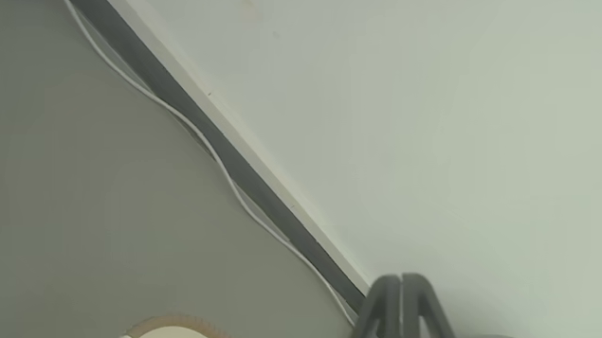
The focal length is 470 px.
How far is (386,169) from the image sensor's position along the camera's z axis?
0.692 m

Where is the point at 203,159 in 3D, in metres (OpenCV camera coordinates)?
(-0.141, -0.012, 0.751)

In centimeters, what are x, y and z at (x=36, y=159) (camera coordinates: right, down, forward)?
(-27.6, -0.8, 56.4)

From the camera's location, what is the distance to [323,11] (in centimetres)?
59.8

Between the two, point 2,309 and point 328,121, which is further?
point 328,121

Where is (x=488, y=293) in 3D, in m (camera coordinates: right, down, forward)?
(0.326, 0.220, 0.763)

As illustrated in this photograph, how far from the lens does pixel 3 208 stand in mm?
517

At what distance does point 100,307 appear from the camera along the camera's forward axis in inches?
21.16

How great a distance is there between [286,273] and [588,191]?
483 mm

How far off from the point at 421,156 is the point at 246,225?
29.2 cm

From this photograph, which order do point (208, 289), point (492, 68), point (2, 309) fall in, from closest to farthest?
point (2, 309) < point (492, 68) < point (208, 289)

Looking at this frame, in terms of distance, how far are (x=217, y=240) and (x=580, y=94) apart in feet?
1.727

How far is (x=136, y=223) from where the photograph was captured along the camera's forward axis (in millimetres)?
616

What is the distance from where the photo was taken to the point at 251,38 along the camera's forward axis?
0.654 metres

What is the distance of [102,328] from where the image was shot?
1.731 ft

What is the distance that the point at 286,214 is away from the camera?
0.805 metres

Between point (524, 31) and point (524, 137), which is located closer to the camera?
point (524, 31)

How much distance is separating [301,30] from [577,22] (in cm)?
33.3

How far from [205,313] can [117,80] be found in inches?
13.02

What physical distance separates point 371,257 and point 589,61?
471 mm

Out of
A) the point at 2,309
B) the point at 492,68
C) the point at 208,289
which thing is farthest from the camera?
the point at 208,289

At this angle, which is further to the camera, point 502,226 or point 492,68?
point 502,226

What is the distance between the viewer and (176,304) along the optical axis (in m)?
0.603
